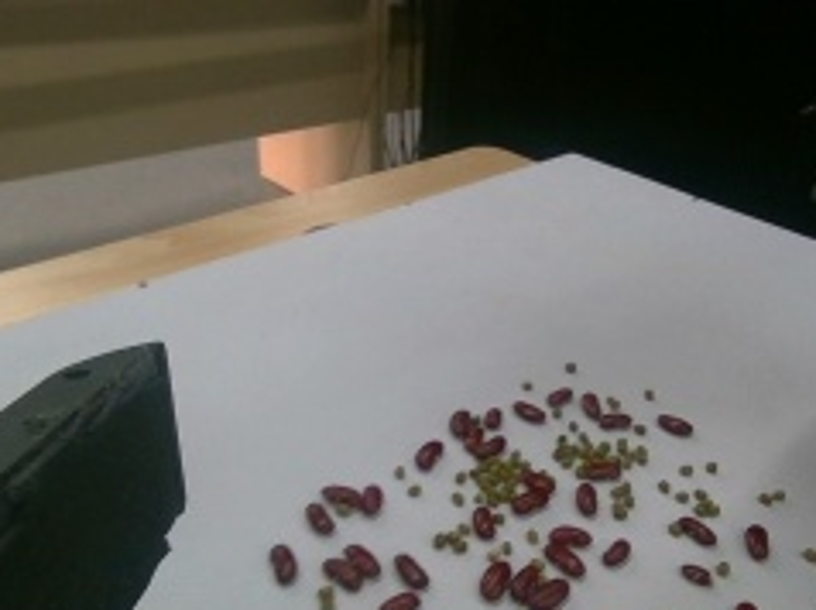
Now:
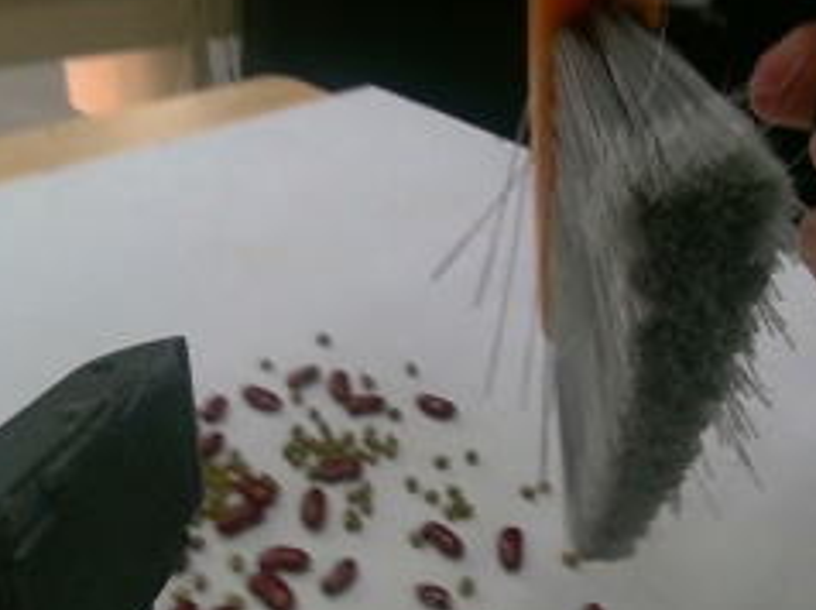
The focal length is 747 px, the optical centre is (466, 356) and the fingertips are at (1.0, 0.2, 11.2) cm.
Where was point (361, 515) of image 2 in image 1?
[625, 508]
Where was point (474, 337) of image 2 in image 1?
[703, 369]
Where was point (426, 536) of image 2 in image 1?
[683, 527]
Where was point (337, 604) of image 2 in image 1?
[617, 574]
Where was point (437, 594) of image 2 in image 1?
[699, 573]
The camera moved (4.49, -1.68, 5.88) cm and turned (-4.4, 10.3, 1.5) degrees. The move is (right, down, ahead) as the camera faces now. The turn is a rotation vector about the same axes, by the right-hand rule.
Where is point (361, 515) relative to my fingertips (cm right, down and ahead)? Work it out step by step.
Match in image 1: (625, 508)
Lens distortion: small
Corrected for the turn = (625, 508) rotated by (4.4, -10.3, -1.5) degrees = (490, 444)
Disparity in x = 490 - 361 = 129 px
Pixels from centre = 490 - 466 = 24 px
Depth = (focal length · move right - pixels from centre · move ahead) / disparity = (747 · 4.49 - 24 · 5.88) / 129 = (3354.03 - 141.12) / 129 = 3212.91 / 129 = 24.9 cm
Right of the camera = (x - centre x) · depth / focal length = (361 - 466) · 24.9 / 747 = -3.5 cm
Down from the camera = (y - centre y) · depth / focal length = (515 - 356) · 24.9 / 747 = 5.3 cm
Offset = (right, down, depth) - fingertips = (-3.5, 5.3, 24.9) - (1.0, 0.2, 11.2) = (-4.5, 5.1, 13.7) cm
Between the fingers? no
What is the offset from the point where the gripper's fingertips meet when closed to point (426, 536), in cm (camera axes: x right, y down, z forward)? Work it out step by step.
Match in image 1: (683, 527)
Lens distortion: small
Corrected for the turn = (683, 527) rotated by (4.4, -10.3, -1.5) degrees = (545, 459)
Disparity in x = 545 - 426 = 119 px
Pixels from centre = 545 - 466 = 79 px
Depth = (focal length · move right - pixels from centre · move ahead) / disparity = (747 · 4.49 - 79 · 5.88) / 119 = (3354.03 - 464.52) / 119 = 2889.51 / 119 = 24.3 cm
Right of the camera = (x - centre x) · depth / focal length = (426 - 466) · 24.3 / 747 = -1.3 cm
Down from the camera = (y - centre y) · depth / focal length = (536 - 356) · 24.3 / 747 = 5.9 cm
Offset = (right, down, depth) - fingertips = (-1.3, 5.9, 24.3) - (1.0, 0.2, 11.2) = (-2.3, 5.7, 13.1) cm
Between the fingers? no
